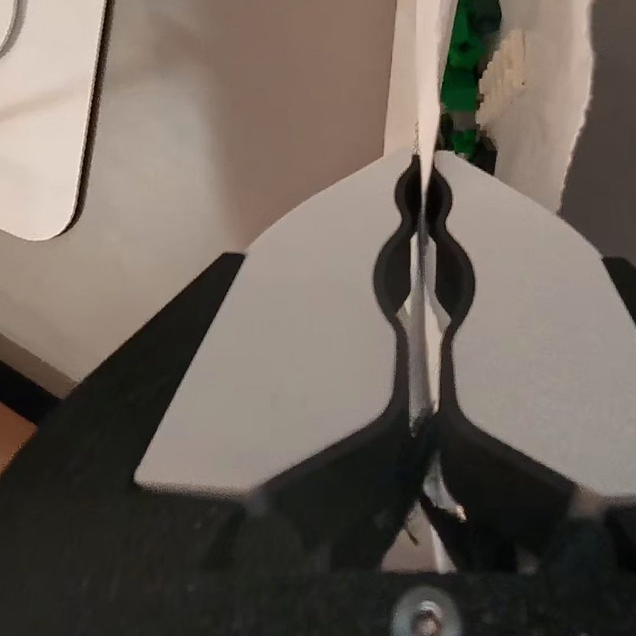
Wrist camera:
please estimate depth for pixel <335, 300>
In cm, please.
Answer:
About 8.9cm
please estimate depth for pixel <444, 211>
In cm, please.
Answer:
About 10.5cm
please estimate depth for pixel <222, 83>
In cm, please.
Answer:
About 26.4cm
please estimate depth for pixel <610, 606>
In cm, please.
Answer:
About 5.3cm
